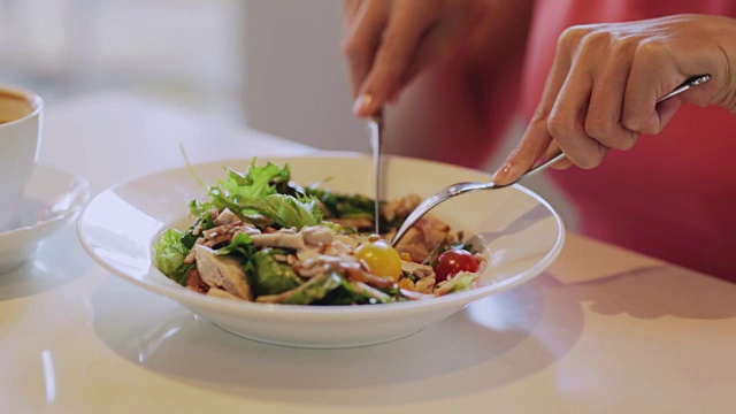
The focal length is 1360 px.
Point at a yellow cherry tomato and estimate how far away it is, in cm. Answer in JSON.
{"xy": [381, 259], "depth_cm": 71.3}
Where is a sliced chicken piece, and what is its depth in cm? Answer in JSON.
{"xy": [222, 273], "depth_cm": 69.9}
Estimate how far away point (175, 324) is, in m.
0.742
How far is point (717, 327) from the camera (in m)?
0.769
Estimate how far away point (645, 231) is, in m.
1.035
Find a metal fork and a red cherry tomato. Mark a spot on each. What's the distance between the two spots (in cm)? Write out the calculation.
Metal fork: at (490, 185), depth ≈ 81.1 cm
Red cherry tomato: at (454, 263), depth ≈ 76.1 cm
Difference in the image plane ≈ 5.1 cm
Depth difference = 81.1 - 76.1 = 5.0 cm
Straight-line distance = sqrt(difference in the image plane^2 + depth difference^2) = sqrt(5.1^2 + 5.0^2) = 7.1 cm
